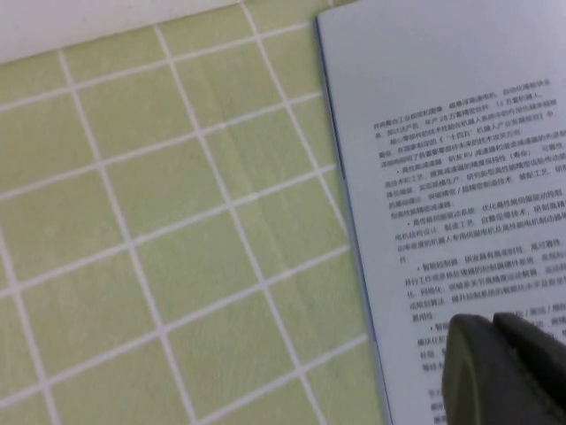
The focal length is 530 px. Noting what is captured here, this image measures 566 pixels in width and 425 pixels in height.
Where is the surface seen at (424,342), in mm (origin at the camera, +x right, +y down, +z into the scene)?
(71, 61, 265)

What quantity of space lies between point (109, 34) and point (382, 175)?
16.5cm

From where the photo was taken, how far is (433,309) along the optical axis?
0.892 feet

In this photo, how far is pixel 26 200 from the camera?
0.832 feet

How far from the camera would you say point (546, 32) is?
1.160ft

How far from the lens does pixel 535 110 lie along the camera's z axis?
328 mm

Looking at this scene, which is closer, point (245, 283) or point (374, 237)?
point (245, 283)

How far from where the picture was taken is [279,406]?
241mm

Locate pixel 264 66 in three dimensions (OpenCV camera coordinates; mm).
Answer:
(-9, -87, 306)

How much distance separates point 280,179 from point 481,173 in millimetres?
117

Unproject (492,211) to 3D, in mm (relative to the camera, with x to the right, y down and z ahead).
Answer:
(118, -5, 299)

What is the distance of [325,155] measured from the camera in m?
0.29

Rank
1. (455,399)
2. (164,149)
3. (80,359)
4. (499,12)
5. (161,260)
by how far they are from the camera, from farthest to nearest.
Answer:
(499,12) → (164,149) → (161,260) → (80,359) → (455,399)

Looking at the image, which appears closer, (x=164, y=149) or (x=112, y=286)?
(x=112, y=286)

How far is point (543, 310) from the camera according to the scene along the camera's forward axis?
0.927 feet

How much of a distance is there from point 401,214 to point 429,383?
87 mm

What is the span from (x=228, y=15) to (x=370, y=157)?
0.12 m

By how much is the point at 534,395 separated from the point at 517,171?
10.16 inches

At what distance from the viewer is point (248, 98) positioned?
29.6 cm

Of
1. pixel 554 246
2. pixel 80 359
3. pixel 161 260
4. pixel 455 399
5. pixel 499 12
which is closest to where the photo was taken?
pixel 455 399

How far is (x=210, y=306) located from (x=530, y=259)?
0.17 meters

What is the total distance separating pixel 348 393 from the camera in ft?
0.82

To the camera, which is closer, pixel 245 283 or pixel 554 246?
pixel 245 283
